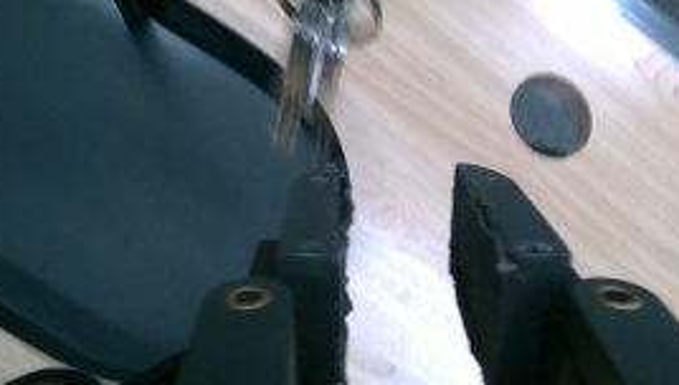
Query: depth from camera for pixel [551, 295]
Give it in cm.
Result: The range from the camera to pixel [551, 295] is 7.5 cm.
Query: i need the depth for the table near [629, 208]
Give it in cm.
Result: In camera coordinates, the table near [629, 208] has a depth of 29.5 cm.
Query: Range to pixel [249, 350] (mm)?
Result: Pixel [249, 350] has a depth from the camera of 61 mm.
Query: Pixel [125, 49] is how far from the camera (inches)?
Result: The camera sees pixel [125, 49] at a depth of 10.5 in.
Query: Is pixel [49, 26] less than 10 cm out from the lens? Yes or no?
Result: No.
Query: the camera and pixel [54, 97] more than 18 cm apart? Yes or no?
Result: Yes.
